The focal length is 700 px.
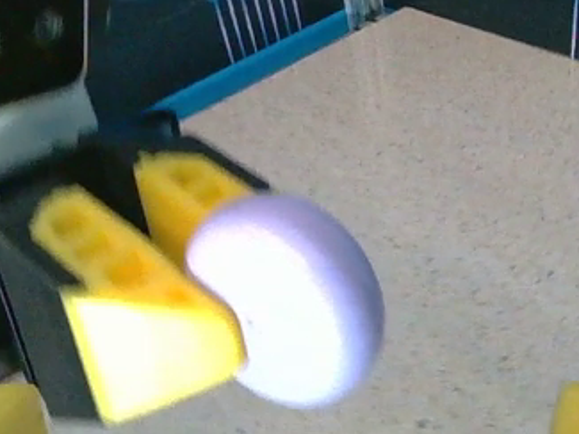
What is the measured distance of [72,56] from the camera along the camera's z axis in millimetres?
190

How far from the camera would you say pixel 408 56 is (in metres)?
0.80

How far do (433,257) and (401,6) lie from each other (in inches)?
19.15

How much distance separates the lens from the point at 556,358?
0.46 metres

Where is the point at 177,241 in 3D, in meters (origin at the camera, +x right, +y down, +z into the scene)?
(-0.030, 0.006, 0.190)

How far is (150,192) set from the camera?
0.633 ft

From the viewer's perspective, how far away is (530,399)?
44.0cm

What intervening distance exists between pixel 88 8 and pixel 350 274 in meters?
0.11

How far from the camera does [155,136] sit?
209 mm

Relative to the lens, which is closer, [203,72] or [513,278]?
[513,278]

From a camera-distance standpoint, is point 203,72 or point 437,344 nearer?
point 437,344

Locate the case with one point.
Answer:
(293,296)

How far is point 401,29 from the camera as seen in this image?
860mm

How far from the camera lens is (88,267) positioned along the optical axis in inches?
6.23

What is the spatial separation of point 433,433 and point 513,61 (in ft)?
1.52

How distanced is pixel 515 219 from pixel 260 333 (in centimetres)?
45.3

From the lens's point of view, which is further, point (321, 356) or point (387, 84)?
point (387, 84)

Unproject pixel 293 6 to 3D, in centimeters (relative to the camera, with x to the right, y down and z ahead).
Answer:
(0.5, -28.1, 91.1)
